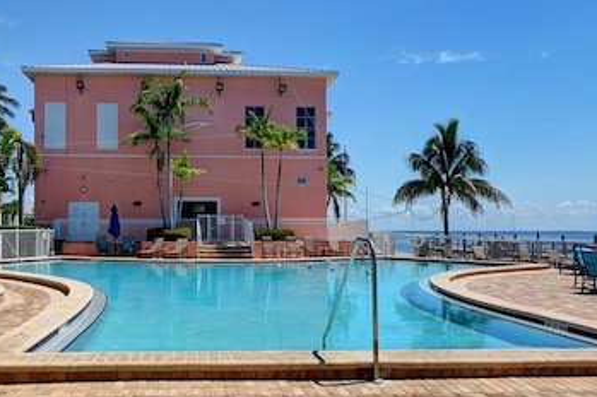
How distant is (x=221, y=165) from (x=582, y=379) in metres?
22.3

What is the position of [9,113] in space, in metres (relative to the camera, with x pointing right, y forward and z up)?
(-13.50, 27.37, 3.93)

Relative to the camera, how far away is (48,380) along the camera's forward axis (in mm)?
4362

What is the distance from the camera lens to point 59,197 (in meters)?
25.1

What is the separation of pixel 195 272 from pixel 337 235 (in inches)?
393

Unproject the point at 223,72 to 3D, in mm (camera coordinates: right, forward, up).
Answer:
(-3327, 25860, 5551)

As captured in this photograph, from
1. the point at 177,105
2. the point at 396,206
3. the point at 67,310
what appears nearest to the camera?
the point at 67,310

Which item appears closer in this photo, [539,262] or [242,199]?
[539,262]

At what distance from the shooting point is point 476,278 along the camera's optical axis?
42.7ft

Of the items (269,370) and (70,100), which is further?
(70,100)

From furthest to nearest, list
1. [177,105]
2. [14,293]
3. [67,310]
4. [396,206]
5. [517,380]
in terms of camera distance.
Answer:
[396,206], [177,105], [14,293], [67,310], [517,380]

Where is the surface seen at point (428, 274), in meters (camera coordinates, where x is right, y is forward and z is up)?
(3.73, 16.35, -2.19)

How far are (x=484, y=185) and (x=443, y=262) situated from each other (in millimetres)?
8965

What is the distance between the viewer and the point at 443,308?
31.4 feet

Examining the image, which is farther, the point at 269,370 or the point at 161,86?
the point at 161,86

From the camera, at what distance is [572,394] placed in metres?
4.12

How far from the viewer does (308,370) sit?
4.52 meters

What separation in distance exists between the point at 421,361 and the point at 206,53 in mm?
26194

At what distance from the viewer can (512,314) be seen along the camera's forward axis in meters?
7.94

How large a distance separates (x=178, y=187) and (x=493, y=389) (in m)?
22.5

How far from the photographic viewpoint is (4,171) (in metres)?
28.8

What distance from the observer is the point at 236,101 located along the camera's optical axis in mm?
26188

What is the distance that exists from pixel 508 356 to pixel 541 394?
0.65m
